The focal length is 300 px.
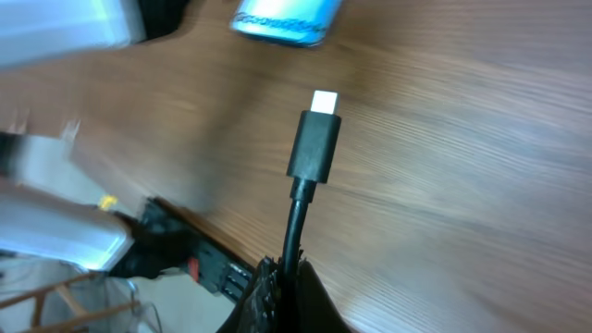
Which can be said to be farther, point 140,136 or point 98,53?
point 98,53

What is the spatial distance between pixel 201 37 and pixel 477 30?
0.470 meters

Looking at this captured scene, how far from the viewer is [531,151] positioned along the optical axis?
1.014 feet

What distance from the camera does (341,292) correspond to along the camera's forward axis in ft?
1.313

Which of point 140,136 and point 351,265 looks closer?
point 351,265

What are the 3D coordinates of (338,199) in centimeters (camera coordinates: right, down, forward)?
(6.1, 4.7, 41.3)

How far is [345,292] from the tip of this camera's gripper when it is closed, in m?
0.339

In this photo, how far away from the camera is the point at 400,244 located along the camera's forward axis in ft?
1.205

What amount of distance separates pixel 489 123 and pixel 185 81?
52.1cm

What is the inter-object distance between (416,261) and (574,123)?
21.3 cm

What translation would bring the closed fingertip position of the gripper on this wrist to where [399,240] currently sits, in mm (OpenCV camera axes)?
(130, 57, 274)

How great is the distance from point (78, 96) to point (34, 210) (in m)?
0.671

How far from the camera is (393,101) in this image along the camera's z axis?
385 millimetres

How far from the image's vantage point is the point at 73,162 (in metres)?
0.837

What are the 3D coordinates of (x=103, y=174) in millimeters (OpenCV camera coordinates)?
(-467, 23, 732)

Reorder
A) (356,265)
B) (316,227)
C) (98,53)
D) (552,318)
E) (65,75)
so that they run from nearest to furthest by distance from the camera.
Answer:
(552,318) < (356,265) < (316,227) < (98,53) < (65,75)

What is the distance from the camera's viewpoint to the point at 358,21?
1.375 ft

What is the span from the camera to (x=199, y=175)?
0.555 m

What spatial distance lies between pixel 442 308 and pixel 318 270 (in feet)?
0.518

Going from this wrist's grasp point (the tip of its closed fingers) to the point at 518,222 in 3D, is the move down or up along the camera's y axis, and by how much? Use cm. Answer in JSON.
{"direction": "down", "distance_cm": 2.5}

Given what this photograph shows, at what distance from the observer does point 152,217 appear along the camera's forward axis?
0.581m

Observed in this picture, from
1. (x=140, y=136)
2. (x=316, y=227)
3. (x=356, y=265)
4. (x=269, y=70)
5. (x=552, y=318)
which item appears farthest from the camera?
(x=140, y=136)

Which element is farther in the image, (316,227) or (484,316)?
(316,227)

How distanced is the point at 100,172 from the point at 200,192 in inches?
14.33

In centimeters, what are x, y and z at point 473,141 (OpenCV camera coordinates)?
(20.2, -2.6, 33.6)

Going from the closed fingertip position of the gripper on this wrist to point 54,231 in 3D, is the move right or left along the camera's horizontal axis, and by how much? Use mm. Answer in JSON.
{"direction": "left", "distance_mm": 253}

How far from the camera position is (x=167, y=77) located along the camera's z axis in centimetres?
62.6
